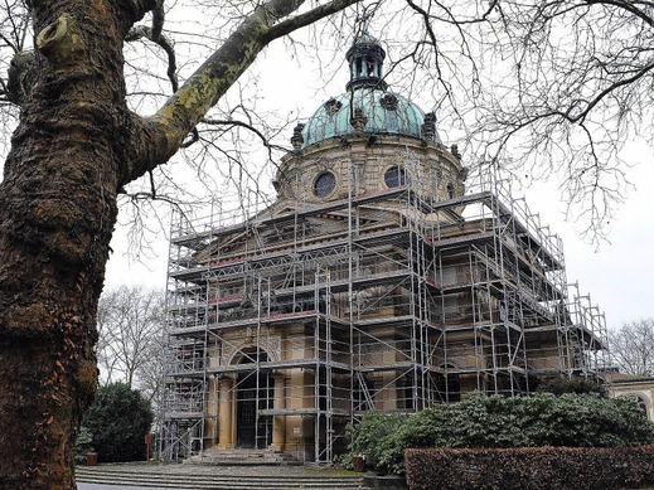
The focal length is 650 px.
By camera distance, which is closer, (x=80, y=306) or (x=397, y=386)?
(x=80, y=306)

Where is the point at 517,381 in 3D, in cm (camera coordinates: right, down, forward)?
(817, 585, 2776)

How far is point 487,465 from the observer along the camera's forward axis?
559 inches

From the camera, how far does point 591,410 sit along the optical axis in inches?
624

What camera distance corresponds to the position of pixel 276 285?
29.4 meters

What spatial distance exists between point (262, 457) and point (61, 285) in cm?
2343

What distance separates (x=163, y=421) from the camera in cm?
2843

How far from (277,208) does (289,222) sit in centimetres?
112

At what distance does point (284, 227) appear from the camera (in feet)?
99.6

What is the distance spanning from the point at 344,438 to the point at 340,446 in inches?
14.1

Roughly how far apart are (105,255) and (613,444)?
15.5m

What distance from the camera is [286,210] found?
29648mm

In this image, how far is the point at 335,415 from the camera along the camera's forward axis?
82.5 feet

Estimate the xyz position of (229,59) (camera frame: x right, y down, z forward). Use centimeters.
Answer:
(-61, -116, 404)

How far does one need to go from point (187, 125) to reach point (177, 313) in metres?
28.7

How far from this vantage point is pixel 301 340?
2664 cm

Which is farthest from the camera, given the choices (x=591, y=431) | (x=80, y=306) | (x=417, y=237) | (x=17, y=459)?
(x=417, y=237)

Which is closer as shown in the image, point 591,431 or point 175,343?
point 591,431

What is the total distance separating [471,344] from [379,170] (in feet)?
35.7

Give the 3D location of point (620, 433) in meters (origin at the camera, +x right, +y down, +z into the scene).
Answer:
(7.25, 4.67, 15.96)

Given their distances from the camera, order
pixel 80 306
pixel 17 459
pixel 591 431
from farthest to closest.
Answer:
pixel 591 431 > pixel 80 306 > pixel 17 459

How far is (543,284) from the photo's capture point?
3312cm

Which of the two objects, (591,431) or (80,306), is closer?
(80,306)
